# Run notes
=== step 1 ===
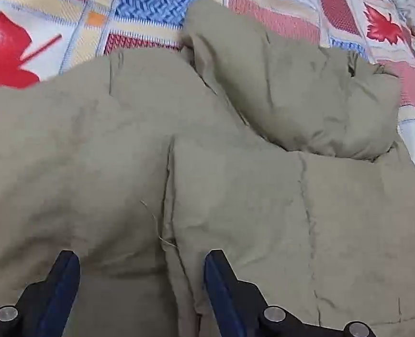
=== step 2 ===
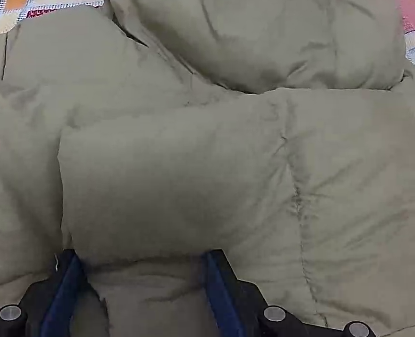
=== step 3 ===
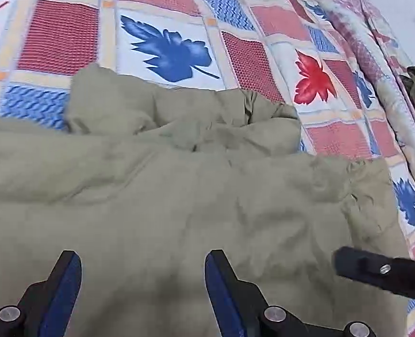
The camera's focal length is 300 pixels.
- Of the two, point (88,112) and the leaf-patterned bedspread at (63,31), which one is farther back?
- The leaf-patterned bedspread at (63,31)
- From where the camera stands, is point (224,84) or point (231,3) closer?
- Point (224,84)
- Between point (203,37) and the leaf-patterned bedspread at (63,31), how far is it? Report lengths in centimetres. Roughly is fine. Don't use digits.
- Twenty-two centimetres
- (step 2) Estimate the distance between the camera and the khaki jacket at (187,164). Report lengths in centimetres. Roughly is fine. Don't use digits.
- Ten centimetres
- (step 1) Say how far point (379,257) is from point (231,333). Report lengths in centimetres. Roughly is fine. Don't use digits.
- Seventeen centimetres
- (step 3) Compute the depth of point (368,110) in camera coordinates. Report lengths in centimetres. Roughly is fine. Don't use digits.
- Sixty-four centimetres
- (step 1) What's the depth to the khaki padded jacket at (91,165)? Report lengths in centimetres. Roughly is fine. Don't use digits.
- Fourteen centimetres
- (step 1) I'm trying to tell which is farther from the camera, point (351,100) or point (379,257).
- Point (351,100)
